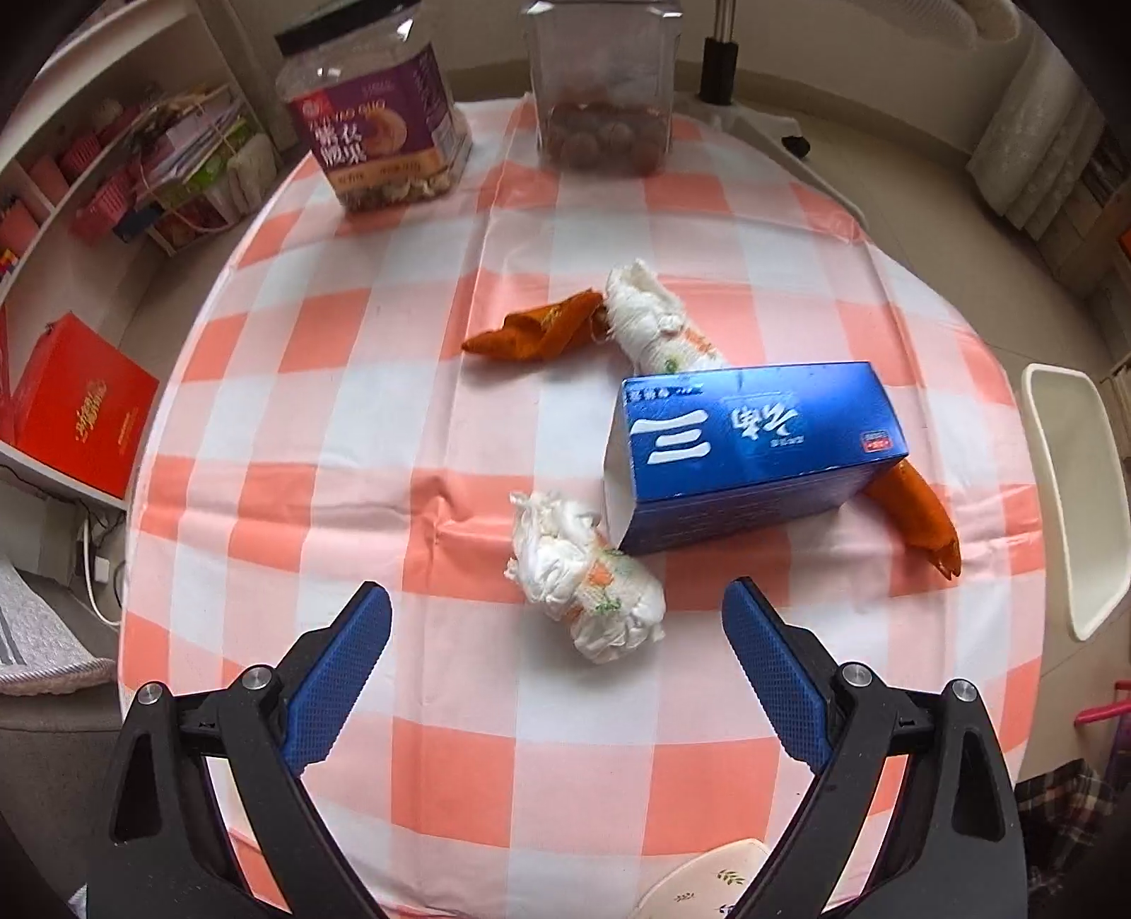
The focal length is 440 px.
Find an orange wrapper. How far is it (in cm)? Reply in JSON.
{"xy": [543, 331], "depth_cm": 19.1}
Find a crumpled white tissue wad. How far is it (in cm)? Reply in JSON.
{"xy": [587, 587], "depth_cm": 13.3}
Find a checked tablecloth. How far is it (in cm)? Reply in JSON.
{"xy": [452, 439], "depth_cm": 19.2}
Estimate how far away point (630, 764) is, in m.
0.143
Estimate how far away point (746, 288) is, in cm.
20.9
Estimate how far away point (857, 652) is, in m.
0.146
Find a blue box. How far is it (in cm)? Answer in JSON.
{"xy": [748, 452], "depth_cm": 12.2}
